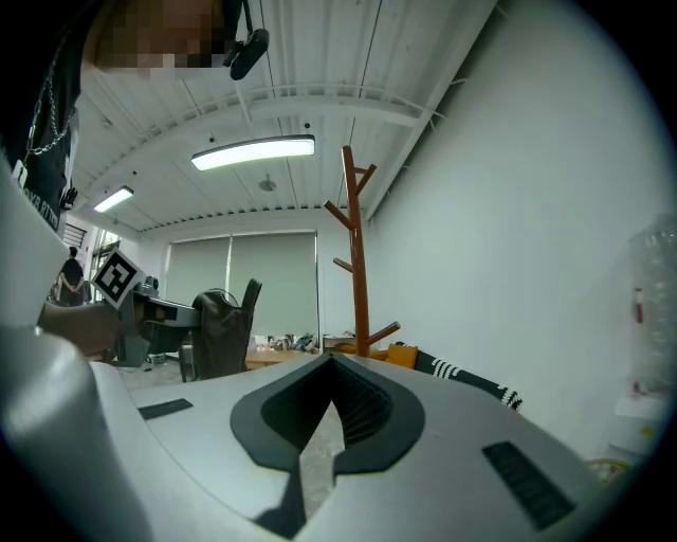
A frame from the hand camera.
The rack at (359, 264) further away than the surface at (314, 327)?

No.

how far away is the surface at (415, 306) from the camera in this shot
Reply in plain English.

Along the camera's viewing axis, the surface at (415, 306) is 158.5 centimetres out.

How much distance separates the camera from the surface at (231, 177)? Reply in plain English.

Seen from the camera, the surface at (231, 177) lies at a depth of 169.1 centimetres.

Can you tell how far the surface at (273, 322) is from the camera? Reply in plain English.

The z-distance from the camera to the surface at (273, 322) is 254.5 centimetres.

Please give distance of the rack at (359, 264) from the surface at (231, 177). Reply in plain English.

The distance of the rack at (359, 264) from the surface at (231, 177) is about 232.5 centimetres.

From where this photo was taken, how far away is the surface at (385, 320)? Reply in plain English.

The range from the camera to the surface at (385, 320) is 228.4 centimetres.

